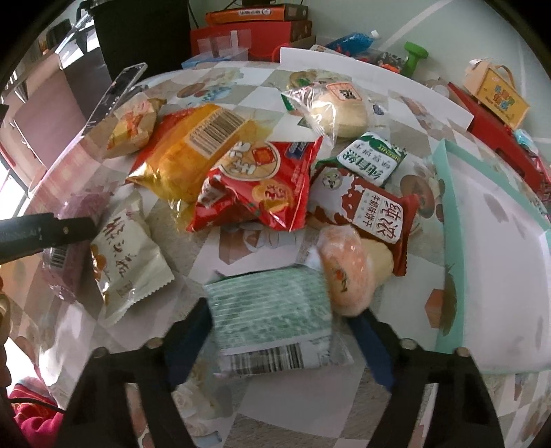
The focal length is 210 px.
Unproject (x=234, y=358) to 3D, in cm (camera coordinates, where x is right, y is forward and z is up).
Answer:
(-2.1, 8.6, -5.3)

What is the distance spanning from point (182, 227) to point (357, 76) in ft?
1.252

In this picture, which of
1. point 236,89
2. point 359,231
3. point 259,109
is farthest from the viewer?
point 236,89

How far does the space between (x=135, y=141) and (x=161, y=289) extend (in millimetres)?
149

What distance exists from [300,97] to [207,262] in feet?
0.544

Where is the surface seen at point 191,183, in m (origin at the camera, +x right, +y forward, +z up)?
(-0.056, 0.125, 0.039)

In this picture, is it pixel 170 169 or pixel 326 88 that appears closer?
pixel 170 169

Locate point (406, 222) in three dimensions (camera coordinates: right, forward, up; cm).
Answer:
(8.1, 11.6, 1.3)

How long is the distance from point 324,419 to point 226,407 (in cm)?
5.7

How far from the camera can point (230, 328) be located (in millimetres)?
89

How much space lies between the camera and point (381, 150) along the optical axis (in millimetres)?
148

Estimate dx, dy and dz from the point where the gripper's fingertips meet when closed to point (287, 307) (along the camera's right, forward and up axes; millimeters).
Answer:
(3, -39, 8)

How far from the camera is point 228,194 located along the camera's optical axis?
0.111 meters

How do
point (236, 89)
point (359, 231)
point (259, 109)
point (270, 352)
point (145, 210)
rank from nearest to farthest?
point (270, 352)
point (359, 231)
point (145, 210)
point (259, 109)
point (236, 89)

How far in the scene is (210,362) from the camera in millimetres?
103

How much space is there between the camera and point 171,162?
0.118 metres

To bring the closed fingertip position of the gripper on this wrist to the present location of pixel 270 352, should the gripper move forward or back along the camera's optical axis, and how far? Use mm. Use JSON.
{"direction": "back", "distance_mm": 43}

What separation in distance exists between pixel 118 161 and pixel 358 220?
247mm

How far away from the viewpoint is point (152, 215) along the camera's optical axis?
0.476 ft

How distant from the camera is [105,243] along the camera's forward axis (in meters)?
0.114

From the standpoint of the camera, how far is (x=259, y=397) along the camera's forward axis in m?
0.095

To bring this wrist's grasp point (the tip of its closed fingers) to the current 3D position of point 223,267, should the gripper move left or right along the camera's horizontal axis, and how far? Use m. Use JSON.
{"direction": "left", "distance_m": 0.036}

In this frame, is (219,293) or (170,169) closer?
(219,293)

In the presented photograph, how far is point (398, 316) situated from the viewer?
0.115m

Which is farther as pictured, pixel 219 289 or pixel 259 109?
pixel 259 109

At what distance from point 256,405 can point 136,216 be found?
14.6 cm

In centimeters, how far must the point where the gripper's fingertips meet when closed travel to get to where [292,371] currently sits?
4.4
